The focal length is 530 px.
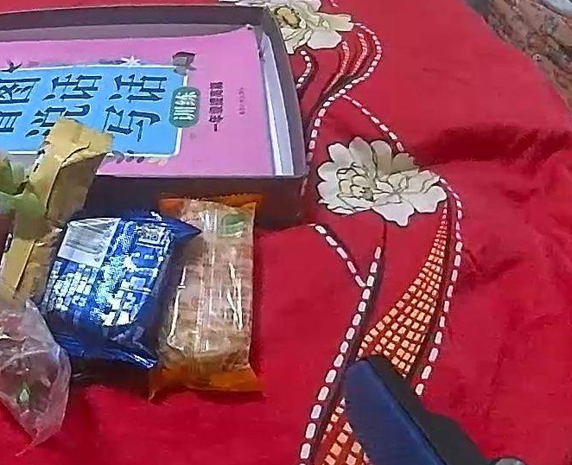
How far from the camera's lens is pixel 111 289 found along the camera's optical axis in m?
0.211

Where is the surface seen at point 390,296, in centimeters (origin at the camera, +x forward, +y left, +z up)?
(26.4, -5.3, -3.2)

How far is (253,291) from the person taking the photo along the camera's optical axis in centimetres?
24.7

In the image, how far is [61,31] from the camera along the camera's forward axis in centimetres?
40.7

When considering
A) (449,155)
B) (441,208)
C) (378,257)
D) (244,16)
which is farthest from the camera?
(244,16)

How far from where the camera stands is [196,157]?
31.8cm

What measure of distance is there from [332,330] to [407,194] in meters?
0.116

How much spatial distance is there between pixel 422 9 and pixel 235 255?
40.6 centimetres

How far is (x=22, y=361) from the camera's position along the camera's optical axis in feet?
0.583

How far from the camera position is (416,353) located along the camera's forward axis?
9.66 inches

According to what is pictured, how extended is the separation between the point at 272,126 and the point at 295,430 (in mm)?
199

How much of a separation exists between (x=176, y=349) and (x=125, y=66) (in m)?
0.261

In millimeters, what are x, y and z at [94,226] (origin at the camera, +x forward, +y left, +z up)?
(223, 84, 2)

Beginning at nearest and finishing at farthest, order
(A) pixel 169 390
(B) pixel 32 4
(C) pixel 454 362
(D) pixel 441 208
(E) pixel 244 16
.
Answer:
(A) pixel 169 390, (C) pixel 454 362, (D) pixel 441 208, (E) pixel 244 16, (B) pixel 32 4

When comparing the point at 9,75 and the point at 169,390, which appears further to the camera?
the point at 9,75

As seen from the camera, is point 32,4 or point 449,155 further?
point 32,4

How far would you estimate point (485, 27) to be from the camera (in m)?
0.510

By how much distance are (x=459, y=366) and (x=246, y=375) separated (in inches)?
4.21

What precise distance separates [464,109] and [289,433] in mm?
272

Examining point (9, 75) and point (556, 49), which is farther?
point (556, 49)

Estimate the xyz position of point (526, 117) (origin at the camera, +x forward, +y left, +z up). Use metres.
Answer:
(0.378, -0.193, 0.083)

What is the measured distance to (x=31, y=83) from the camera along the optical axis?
36.1 centimetres

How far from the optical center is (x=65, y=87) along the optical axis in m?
0.358
